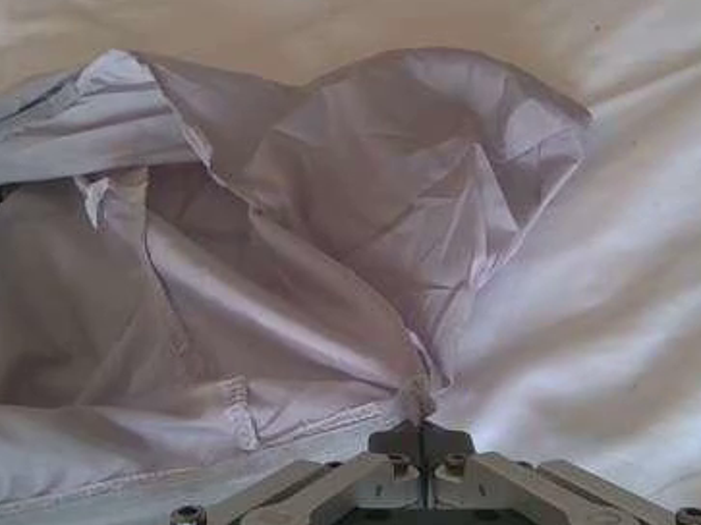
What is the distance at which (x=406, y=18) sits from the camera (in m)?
0.51

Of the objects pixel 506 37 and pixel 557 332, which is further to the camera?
pixel 506 37

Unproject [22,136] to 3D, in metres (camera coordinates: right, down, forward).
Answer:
(-0.203, -0.078, 0.474)

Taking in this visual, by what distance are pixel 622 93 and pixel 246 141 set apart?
20.2 cm

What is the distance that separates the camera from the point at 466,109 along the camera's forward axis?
15.09 inches

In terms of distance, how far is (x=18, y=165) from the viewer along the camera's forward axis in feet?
1.52

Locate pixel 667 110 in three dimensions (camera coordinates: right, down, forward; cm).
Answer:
(16.2, -7.8, 38.2)

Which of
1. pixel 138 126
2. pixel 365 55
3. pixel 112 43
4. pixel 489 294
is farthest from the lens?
pixel 112 43

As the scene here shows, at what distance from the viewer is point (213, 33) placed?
23.53 inches

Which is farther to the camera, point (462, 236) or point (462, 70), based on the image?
point (462, 70)

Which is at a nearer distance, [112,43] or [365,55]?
[365,55]

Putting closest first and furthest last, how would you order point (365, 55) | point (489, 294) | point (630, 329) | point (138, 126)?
point (630, 329) → point (489, 294) → point (138, 126) → point (365, 55)

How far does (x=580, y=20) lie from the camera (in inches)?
17.39

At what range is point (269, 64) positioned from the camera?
1.752 feet

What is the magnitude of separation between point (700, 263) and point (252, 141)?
23.0 cm

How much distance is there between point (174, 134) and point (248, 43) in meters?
0.16

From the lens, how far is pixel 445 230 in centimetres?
34.3

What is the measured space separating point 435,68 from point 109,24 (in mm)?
377

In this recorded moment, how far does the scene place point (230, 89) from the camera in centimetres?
42.2

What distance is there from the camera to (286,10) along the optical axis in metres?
0.58

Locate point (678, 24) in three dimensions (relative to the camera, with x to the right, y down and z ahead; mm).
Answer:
(182, -133, 413)

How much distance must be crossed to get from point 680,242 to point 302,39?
312mm

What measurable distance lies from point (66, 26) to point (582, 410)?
1.845 ft
